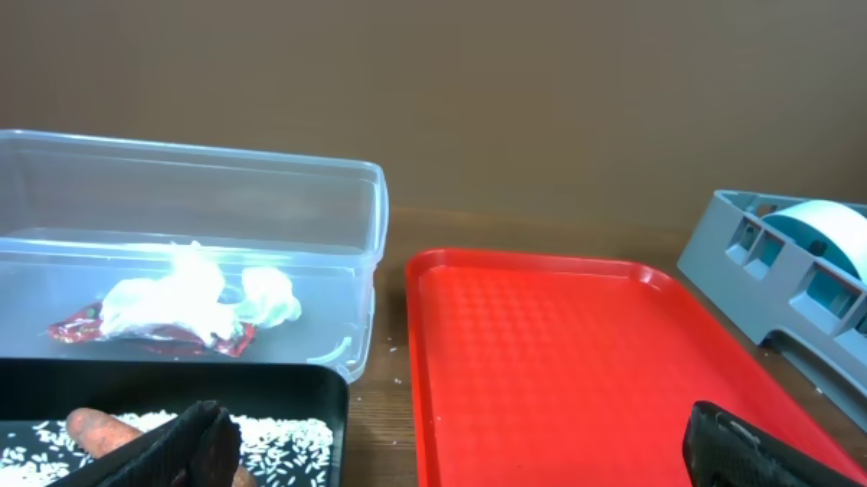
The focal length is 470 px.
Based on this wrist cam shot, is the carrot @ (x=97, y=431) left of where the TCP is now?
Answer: Yes.
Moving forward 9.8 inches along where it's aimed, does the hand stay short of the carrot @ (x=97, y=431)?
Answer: No.
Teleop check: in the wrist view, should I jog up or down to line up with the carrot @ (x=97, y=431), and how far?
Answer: Down 4.6 inches.
